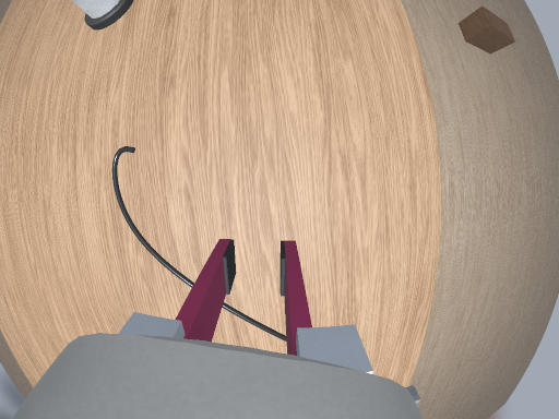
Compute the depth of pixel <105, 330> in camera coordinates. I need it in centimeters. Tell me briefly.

Close to 25.2 centimeters.

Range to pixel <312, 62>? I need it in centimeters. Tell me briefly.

Pixel <312, 62> sits about 23.6 centimeters away.

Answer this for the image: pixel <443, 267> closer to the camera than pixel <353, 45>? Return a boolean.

False

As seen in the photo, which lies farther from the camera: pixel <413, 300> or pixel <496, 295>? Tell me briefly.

That's pixel <496, 295>.

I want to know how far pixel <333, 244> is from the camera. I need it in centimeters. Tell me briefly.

26.0 centimeters.

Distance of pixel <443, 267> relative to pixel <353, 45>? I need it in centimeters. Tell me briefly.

That's roughly 141.8 centimeters.

